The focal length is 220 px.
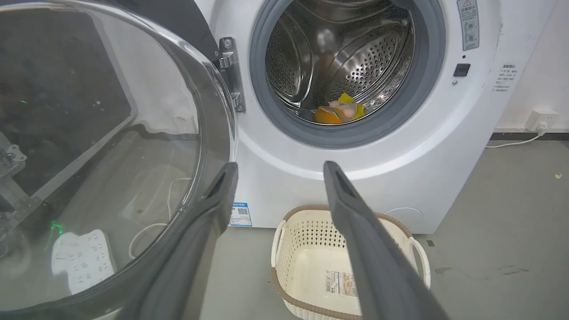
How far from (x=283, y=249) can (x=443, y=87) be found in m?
0.478

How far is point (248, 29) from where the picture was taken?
0.370 metres

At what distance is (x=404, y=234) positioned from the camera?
0.490 metres

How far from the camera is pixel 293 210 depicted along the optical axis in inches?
21.72

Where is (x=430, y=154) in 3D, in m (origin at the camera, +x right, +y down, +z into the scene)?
(0.312, -0.001, 0.454)

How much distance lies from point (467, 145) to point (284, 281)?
1.626ft

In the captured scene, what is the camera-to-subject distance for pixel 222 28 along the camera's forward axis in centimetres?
37.2

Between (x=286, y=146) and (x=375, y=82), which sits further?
(x=375, y=82)

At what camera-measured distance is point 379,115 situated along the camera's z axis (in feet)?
1.510

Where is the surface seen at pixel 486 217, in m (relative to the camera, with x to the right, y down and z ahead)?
(0.662, 0.201, 0.676)

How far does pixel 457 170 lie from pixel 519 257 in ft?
1.253

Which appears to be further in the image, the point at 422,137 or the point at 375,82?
the point at 375,82

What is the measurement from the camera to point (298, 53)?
28.64 inches

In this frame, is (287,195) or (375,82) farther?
(375,82)

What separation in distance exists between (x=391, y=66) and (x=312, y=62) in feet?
0.828

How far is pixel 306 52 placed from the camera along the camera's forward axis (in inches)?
28.55

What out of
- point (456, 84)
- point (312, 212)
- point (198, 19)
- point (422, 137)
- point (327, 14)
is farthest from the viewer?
point (327, 14)

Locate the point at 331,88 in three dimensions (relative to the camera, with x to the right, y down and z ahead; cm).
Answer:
(17.5, -24.3, 78.7)

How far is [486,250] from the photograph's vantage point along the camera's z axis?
589mm

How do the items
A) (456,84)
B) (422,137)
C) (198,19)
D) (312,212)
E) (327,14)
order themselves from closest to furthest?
1. (198,19)
2. (456,84)
3. (422,137)
4. (312,212)
5. (327,14)

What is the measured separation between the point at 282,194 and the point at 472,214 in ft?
2.100

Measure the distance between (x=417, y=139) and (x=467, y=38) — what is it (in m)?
0.198

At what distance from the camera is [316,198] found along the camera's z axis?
565 millimetres
